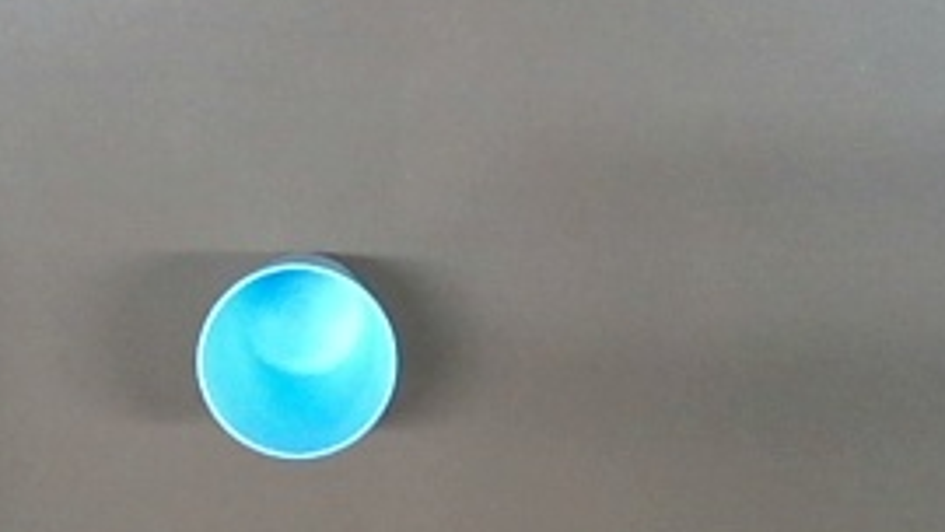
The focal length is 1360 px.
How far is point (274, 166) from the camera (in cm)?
59.3
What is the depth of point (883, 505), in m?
0.611
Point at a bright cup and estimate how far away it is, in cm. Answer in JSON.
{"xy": [299, 348], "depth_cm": 59.3}
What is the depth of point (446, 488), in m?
0.616
